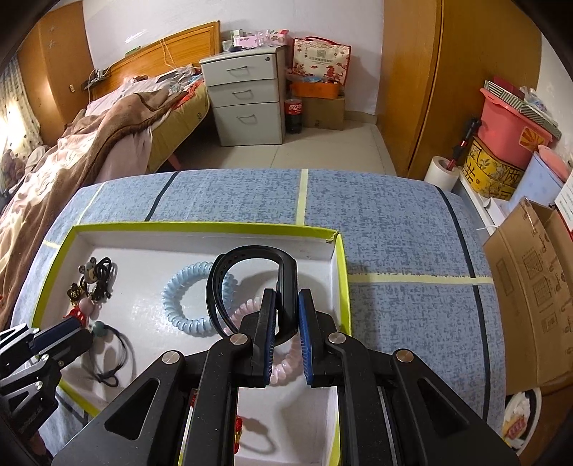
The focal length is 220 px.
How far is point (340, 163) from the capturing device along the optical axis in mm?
1071

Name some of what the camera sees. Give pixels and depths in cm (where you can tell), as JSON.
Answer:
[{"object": "blue spiral tie", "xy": [186, 308]}, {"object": "pink spiral tie", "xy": [282, 369]}, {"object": "black wristband", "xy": [250, 254], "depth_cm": 13.7}, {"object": "cardboard box", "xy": [529, 286]}]

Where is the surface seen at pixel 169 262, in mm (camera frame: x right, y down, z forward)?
(-94, 17, 162)

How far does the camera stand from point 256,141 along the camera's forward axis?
1183mm

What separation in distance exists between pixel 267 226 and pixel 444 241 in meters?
0.153

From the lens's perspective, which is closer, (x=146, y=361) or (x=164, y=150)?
(x=146, y=361)

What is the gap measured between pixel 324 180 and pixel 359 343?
0.547 feet

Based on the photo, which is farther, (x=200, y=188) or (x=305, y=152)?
(x=305, y=152)

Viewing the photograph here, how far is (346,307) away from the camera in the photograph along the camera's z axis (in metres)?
0.106

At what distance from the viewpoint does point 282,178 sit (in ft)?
0.694

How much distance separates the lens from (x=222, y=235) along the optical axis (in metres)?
0.148

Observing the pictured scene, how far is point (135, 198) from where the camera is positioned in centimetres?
21.6

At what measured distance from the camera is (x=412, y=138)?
0.712 meters

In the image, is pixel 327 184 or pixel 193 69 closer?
pixel 327 184

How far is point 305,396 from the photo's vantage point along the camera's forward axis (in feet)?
0.341

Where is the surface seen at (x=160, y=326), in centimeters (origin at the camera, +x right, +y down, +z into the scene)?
(-8.9, 6.1, 13.1)

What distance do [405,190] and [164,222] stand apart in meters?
0.221

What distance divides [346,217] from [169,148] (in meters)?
0.910
